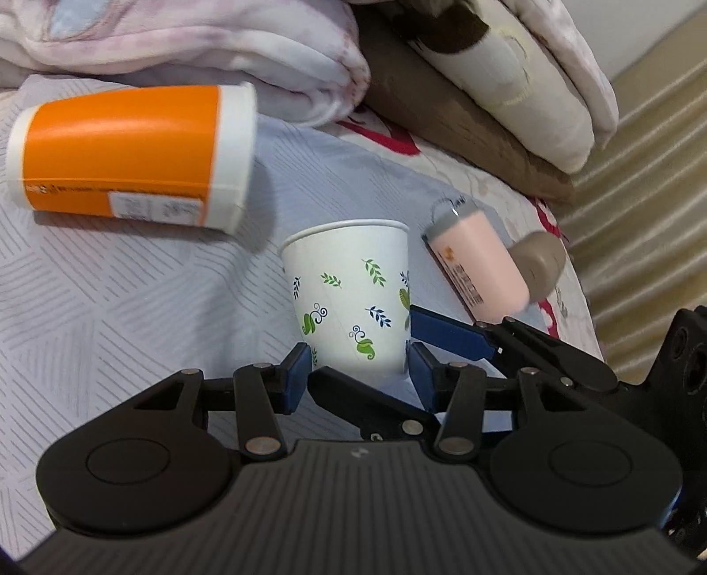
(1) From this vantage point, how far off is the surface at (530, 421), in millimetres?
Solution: 65 mm
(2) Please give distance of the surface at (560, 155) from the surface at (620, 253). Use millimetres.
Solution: 548 mm
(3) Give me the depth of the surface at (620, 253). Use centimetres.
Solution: 80.5 cm
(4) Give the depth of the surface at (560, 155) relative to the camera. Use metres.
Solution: 0.528 m
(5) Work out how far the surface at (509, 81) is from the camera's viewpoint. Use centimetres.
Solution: 36.2 cm
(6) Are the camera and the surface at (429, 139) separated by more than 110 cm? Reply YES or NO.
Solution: NO
